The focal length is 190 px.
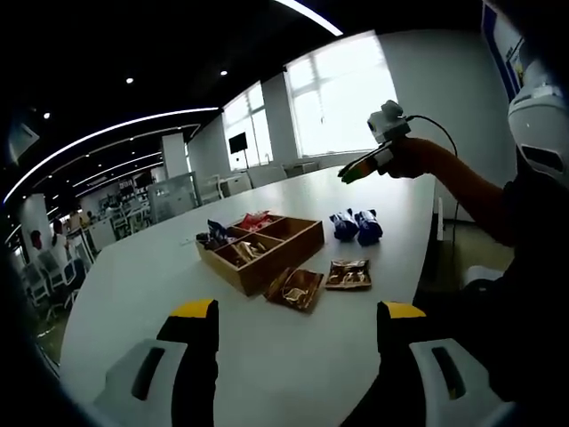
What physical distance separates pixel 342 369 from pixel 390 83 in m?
2.651

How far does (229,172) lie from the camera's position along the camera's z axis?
14.945 ft

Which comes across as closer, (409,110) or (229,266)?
(229,266)

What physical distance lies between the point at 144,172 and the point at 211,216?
6.201 meters

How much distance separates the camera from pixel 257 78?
115.22 inches

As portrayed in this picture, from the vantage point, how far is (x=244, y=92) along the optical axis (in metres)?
3.369

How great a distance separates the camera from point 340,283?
0.798ft

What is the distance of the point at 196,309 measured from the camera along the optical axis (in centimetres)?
8.3

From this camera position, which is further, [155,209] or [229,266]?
[155,209]

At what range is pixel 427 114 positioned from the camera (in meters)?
1.521

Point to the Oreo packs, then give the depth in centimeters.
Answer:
(368, 229), 33.3 centimeters

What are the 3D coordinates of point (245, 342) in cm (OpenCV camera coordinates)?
(-5.7, 14.4, 17.3)

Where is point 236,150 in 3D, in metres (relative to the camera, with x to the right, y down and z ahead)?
(-1.200, -1.357, 3.542)

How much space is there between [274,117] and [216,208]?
2.764 m

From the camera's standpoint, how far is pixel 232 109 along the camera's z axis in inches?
151.20

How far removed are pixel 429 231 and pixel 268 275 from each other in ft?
1.121

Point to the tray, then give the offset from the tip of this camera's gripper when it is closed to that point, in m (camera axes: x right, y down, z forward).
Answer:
(277, 256), offset (-0.026, 0.014, 0.173)

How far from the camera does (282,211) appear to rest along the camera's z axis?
2.173ft
